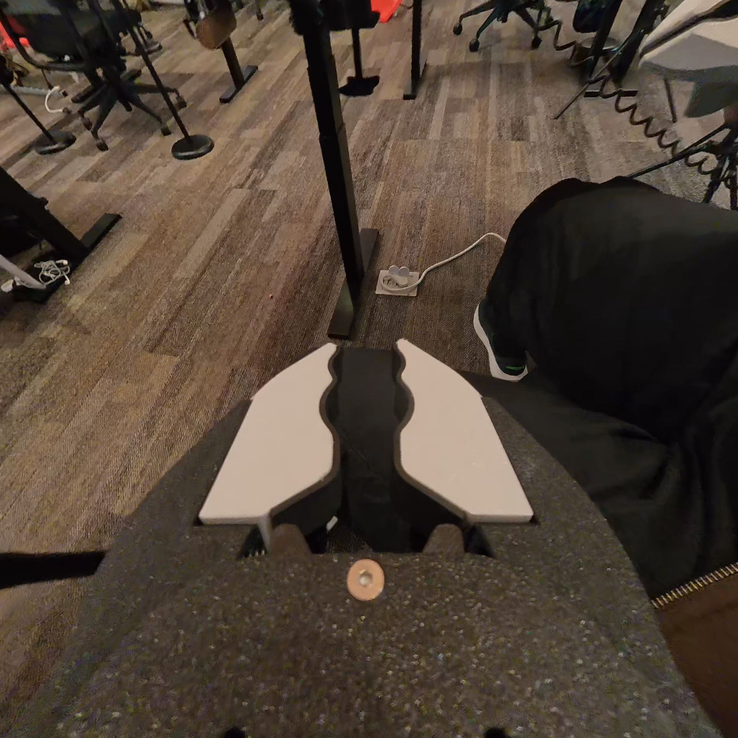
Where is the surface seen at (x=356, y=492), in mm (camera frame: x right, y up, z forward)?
(-11, -102, 257)

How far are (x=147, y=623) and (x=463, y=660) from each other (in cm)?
4.5

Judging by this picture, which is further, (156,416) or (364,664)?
(156,416)

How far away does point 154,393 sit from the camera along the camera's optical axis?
3.372 feet

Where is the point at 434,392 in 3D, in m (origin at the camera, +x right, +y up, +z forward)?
(0.020, -0.007, 0.097)

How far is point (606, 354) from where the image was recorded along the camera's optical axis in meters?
0.32

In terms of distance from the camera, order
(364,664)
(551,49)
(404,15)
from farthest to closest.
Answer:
1. (404,15)
2. (551,49)
3. (364,664)

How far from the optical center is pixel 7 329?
1.22m

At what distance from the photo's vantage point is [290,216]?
4.744 ft

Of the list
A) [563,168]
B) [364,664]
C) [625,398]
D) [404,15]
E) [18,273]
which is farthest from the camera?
[404,15]

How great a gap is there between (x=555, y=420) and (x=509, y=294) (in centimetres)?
23.2

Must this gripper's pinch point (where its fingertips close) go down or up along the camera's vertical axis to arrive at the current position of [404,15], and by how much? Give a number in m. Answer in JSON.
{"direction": "up", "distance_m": 3.141}

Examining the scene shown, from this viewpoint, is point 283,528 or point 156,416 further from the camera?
point 156,416

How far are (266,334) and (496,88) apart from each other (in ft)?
7.03

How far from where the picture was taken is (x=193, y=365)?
1071mm

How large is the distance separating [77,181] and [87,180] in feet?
0.22

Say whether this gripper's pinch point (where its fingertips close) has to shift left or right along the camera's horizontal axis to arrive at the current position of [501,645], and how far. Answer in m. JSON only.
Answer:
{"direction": "right", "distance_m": 0.019}

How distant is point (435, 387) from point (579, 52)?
124.19 inches

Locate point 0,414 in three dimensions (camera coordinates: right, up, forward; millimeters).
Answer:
(-1227, -152, 1032)

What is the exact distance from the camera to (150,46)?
9.139 feet

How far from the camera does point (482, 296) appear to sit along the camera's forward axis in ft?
3.65

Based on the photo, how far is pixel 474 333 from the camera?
1.04m

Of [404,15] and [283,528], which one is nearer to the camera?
[283,528]

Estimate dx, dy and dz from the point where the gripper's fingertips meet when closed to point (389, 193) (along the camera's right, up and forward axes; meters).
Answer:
(0.098, 0.820, 1.323)

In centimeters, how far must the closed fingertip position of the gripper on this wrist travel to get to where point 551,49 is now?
320.6

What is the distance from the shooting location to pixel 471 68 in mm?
2090

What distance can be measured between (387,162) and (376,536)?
181.1cm
